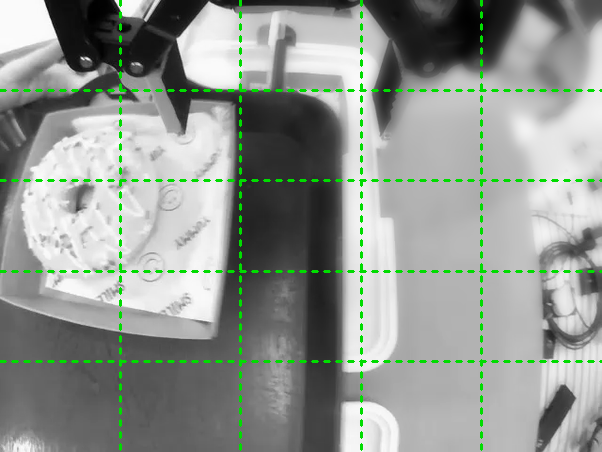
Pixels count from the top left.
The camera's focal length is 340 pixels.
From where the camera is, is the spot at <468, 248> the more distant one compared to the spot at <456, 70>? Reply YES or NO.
NO
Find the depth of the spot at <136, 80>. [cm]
Roughly 10.7 cm
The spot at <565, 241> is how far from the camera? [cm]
Roughly 58.9 cm
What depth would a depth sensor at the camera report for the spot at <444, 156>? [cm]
Roughly 46.5 cm
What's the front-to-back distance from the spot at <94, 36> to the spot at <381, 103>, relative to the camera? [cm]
Roughly 5.6 cm
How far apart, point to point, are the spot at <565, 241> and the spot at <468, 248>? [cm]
Roughly 38.8 cm
